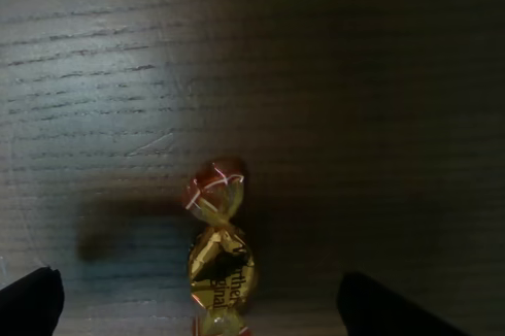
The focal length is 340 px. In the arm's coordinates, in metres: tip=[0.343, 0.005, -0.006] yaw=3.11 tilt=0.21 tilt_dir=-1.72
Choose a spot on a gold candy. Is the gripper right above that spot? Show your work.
Gold candy: pixel (222, 267)
Where the gripper would land: (205, 271)
Gap right in the picture ≈ 0.004 m
Gap up in the picture ≈ 0.004 m
Picture right, in the arm's axes = (cos(yaw), sin(yaw)) = (cos(3.11), sin(3.11)) = (-1.000, 0.032)
Picture up, in the arm's axes = (-sin(yaw), cos(yaw)) = (-0.032, -1.000)
Move = gap right · picture right + gap up · picture up = 0.004 · (-1.000, 0.032) + 0.004 · (-0.032, -1.000) = (-0.004, -0.004) m
Goal = tip + move = (0.343, 0.005) + (-0.004, -0.004) = (0.339, 0.001) m
Length of the move = √((-0.004)² + (-0.004)²) = 0.006 m
Lined up (within 0.02 m)? 0.006 < 0.02, so yes
